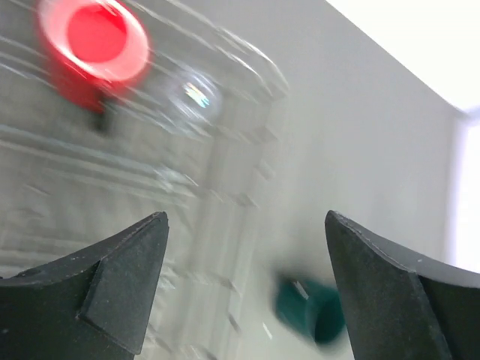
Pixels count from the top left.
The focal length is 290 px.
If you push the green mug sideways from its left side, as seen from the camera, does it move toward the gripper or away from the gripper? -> Away from the gripper
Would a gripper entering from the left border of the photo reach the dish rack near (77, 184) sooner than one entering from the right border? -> Yes
